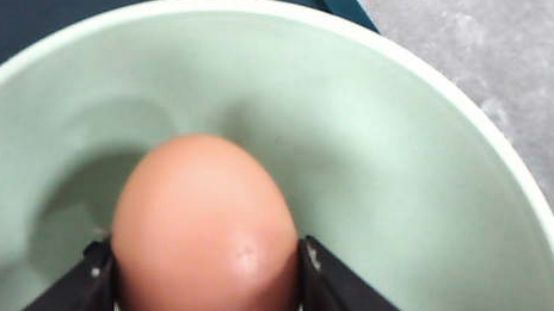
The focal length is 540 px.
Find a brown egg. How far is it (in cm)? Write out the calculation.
Position in the image: (204, 232)
Edges: (119, 269), (297, 265)
Apparent span = √((297 − 119)² + (269 − 265)²) = 178 px
Physical span ≈ 3.7 cm
Depth = focal length × physical span ÷ apparent span = 540 × 3.7 ÷ 178 = 11.2 cm
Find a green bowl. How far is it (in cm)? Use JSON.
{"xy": [391, 168], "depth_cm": 13.2}
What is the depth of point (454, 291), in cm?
12.6
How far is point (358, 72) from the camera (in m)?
0.12
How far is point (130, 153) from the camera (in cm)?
14.4
